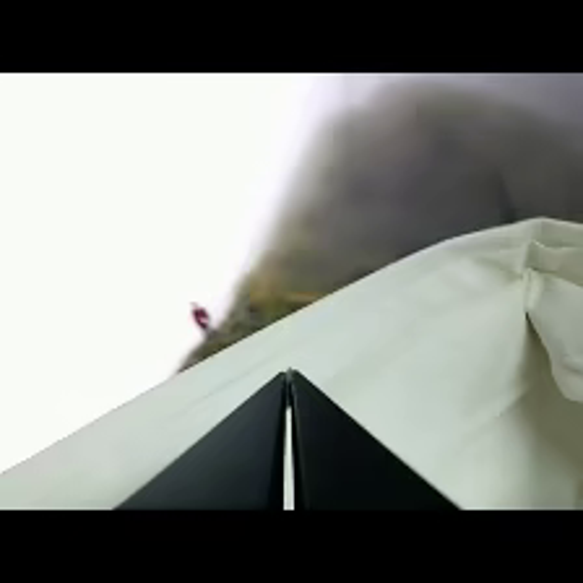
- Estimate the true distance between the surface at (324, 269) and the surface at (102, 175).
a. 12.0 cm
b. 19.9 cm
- a
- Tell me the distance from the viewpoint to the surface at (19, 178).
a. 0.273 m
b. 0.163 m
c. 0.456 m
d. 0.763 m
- a
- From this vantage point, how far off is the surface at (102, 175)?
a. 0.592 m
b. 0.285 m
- b
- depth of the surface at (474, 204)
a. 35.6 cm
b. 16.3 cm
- a
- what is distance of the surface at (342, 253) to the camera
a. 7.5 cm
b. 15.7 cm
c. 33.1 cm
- c
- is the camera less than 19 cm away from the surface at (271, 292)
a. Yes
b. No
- b
